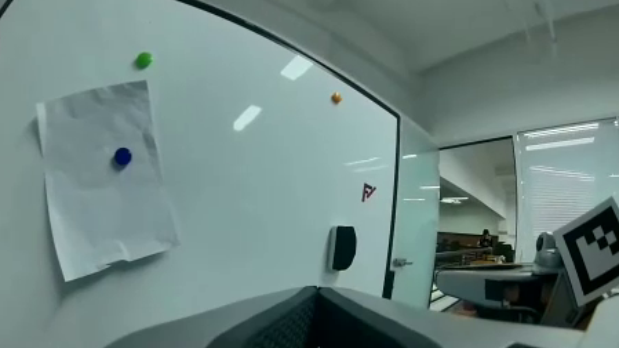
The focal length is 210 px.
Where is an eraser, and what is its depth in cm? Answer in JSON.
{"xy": [342, 246], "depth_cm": 52.0}
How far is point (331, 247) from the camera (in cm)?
52.0
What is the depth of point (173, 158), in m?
0.33
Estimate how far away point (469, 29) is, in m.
1.73
